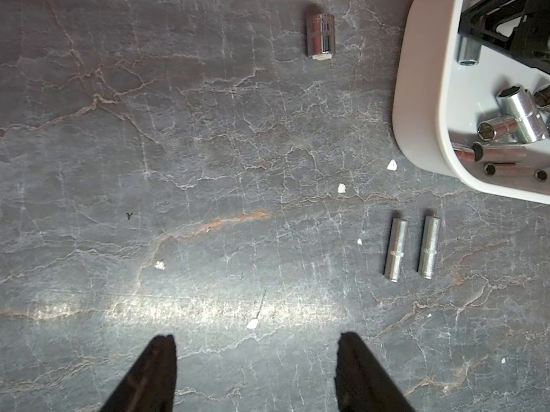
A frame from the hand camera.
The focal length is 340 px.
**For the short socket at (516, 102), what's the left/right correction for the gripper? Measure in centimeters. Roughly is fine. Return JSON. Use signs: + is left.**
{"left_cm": -22}

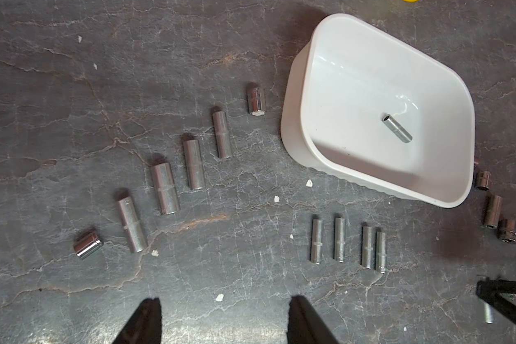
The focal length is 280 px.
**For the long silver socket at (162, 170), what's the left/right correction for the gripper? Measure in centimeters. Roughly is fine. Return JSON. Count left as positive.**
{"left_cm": 6}

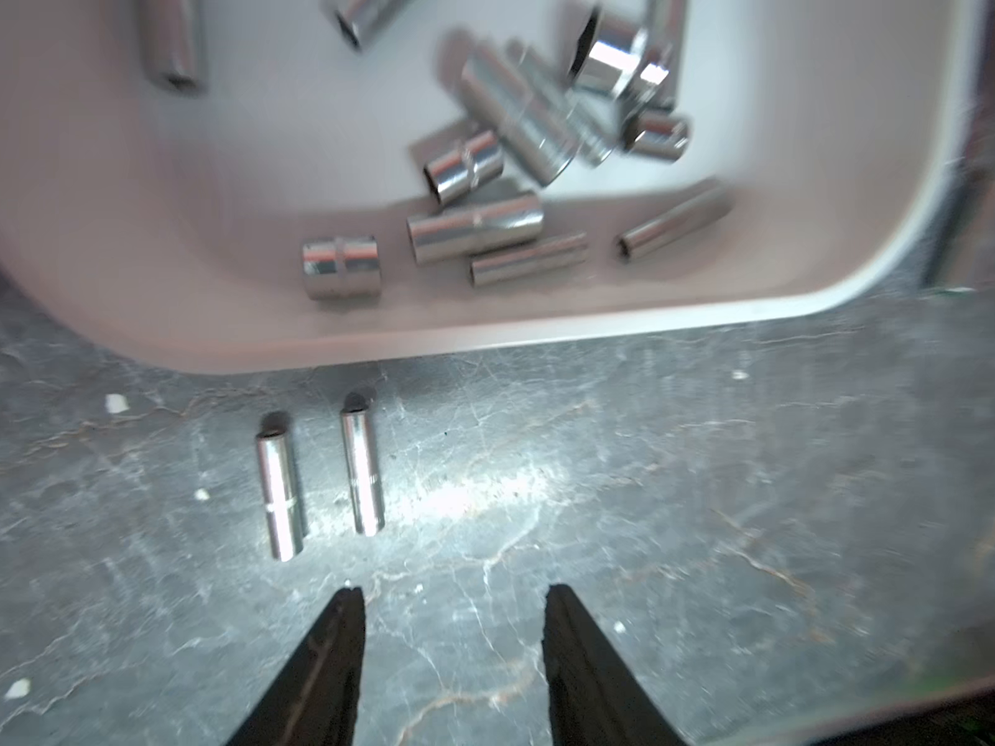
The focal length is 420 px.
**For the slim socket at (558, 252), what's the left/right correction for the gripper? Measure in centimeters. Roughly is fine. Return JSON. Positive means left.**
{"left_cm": -4}

